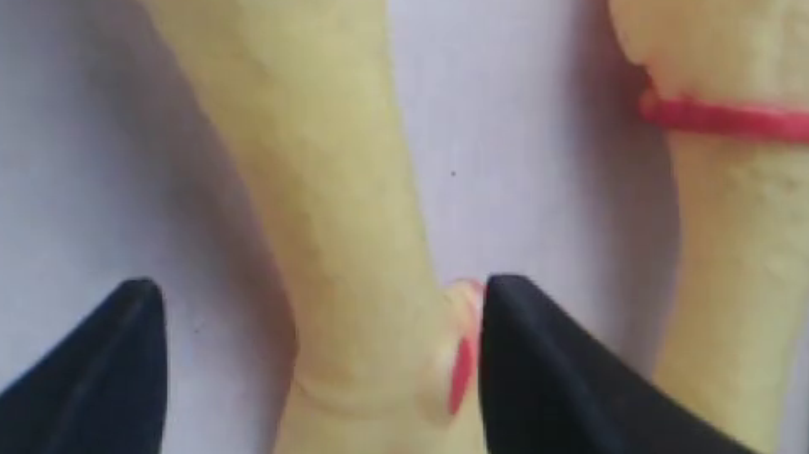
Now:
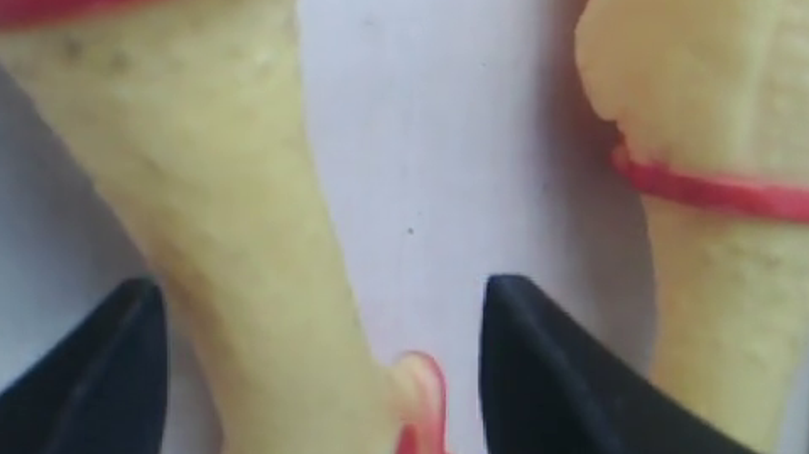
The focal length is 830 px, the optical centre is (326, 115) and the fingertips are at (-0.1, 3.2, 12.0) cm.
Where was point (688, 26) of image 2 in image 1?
out of view
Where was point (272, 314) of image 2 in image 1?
[354, 215]
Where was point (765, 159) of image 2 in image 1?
[788, 85]
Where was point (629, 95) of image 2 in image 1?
[660, 36]
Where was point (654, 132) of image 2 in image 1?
[682, 69]
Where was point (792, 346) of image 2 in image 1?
out of view
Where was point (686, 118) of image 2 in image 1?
[714, 52]
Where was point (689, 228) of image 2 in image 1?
[714, 157]
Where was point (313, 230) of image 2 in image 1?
[390, 140]
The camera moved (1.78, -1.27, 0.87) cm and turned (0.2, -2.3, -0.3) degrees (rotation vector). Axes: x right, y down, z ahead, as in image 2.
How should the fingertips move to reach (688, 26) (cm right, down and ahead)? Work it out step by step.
In image 1: out of view, so can't triangulate
Depth ~ 15.0 cm
Right of the camera = (x - centre x) * depth / focal length = (688 - 326) * 15.0 / 830 = 6.5 cm
Down from the camera = (y - centre y) * depth / focal length = (26 - 115) * 15.0 / 830 = -1.6 cm
From the fingertips = (right, down, depth) - fingertips = (6.5, -1.6, 15.0) - (-0.1, 3.2, 12.0) = (6.6, -4.8, 3.0) cm
Between the fingers? no
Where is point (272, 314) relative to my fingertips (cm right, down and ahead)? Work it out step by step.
In image 1: (354, 215)
Lens distortion: small
Without the rotation = (354, 215) rotated by (-0.2, 2.3, 0.3) degrees = (387, 218)
Disparity in x = 387 - 272 = 115 px
Pixels from centre = 387 - 326 = 61 px
Depth = (focal length * move right - pixels from centre * move ahead) / disparity = (830 * 1.78 - 61 * 0.87) / 115 = (1477.4 - 53.07) / 115 = 1424.33 / 115 = 12.4 cm
Right of the camera = (x - centre x) * depth / focal length = (272 - 326) * 12.4 / 830 = -0.8 cm
Down from the camera = (y - centre y) * depth / focal length = (314 - 115) * 12.4 / 830 = 3.0 cm
From the fingertips = (right, down, depth) - fingertips = (-0.8, 3.0, 12.4) - (-0.1, 3.2, 12.0) = (-0.7, -0.2, 0.4) cm
Between the fingers? yes
